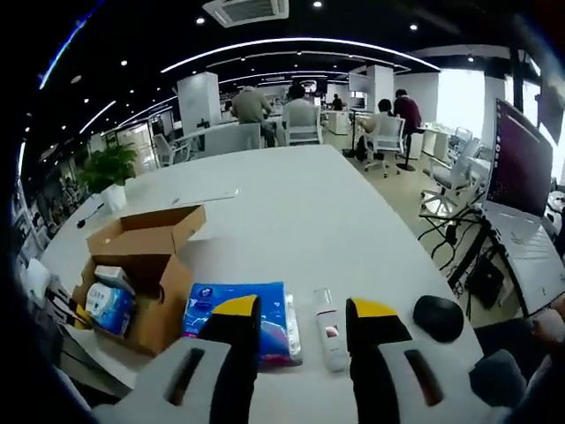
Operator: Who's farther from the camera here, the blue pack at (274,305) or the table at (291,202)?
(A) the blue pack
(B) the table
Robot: (B) the table
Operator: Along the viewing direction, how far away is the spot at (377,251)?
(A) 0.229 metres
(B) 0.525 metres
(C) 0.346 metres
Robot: (C) 0.346 metres
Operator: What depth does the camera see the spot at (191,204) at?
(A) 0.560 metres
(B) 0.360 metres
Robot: (A) 0.560 metres
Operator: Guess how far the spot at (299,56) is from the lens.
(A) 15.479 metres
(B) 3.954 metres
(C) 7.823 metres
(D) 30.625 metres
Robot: (B) 3.954 metres
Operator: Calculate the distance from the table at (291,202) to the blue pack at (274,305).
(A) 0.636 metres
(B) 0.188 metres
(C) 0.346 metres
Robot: (C) 0.346 metres
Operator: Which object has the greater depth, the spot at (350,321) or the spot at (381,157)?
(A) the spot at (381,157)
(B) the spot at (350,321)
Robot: (A) the spot at (381,157)
